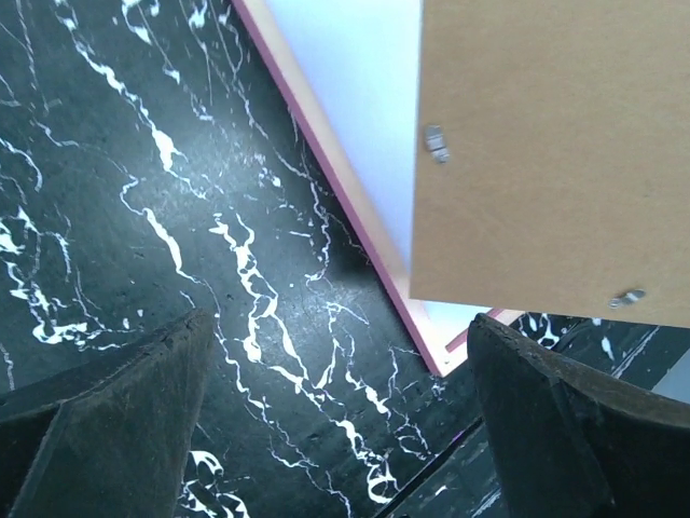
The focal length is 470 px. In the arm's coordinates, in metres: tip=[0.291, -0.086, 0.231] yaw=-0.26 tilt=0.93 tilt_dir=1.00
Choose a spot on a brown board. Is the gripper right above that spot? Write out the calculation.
Brown board: pixel (619, 108)
Spot straight below the gripper: (229, 284)
Error right in the picture ≈ 0.144 m
Error up in the picture ≈ 0.090 m
Picture right, in the arm's axes = (cos(yaw), sin(yaw)) = (cos(-0.26), sin(-0.26)) = (0.966, -0.257)
Picture up, in the arm's axes = (-sin(yaw), cos(yaw)) = (0.257, 0.966)
Move = error right · picture right + error up · picture up = 0.144 · (0.966, -0.257) + 0.090 · (0.257, 0.966) = (0.162, 0.050) m
Target = tip + move = (0.291, -0.086) + (0.162, 0.050) = (0.453, -0.036) m
Length of the move = √(0.162² + 0.050²) = 0.170 m
Lined up (within 0.02 m)? 0.170 ≥ 0.02, so no
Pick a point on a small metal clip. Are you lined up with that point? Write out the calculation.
Small metal clip: pixel (436, 142)
Spot straight below the gripper: (229, 284)
Error right in the picture ≈ 0.081 m
Error up in the picture ≈ 0.080 m
Picture right, in the arm's axes = (cos(yaw), sin(yaw)) = (cos(-0.26), sin(-0.26)) = (0.966, -0.257)
Picture up, in the arm's axes = (-sin(yaw), cos(yaw)) = (0.257, 0.966)
Move = error right · picture right + error up · picture up = 0.081 · (0.966, -0.257) + 0.080 · (0.257, 0.966) = (0.099, 0.056) m
Target = tip + move = (0.291, -0.086) + (0.099, 0.056) = (0.390, -0.030) m
Length of the move = √(0.099² + 0.056²) = 0.114 m
Lined up (within 0.02 m)? 0.114 ≥ 0.02, so no
